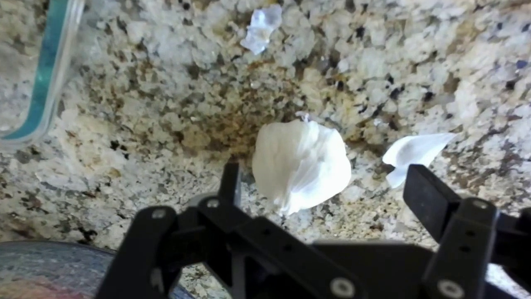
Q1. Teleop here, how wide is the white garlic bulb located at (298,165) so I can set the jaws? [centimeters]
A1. Approximately 5.6 cm

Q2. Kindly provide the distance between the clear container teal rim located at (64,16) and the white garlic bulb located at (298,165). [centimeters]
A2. Approximately 12.1 cm

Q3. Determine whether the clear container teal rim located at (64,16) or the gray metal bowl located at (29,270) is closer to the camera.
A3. The clear container teal rim

